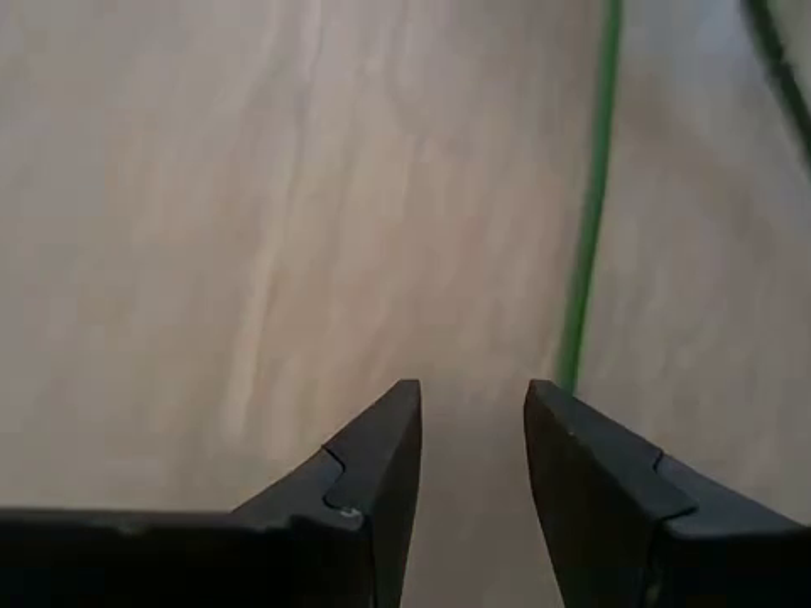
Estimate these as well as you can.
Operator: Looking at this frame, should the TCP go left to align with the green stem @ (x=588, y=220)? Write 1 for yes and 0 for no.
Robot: 0
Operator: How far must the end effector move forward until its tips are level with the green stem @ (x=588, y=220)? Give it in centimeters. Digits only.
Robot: 3.6
